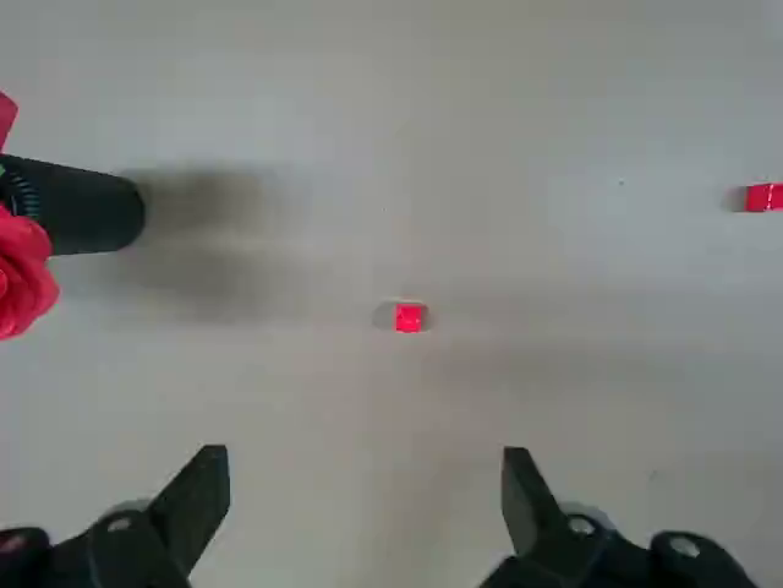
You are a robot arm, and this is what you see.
> From the jaws, how far left or right is the red block near <409, 319>? Roughly is fine. Reply in plain English.
I'd say 0.02 m to the right.
> Tell me how much farther the gripper must advance to line up with the red block near <409, 319>. Roughly is fine. Reply in plain English.
The red block near <409, 319>: 0.43 m.
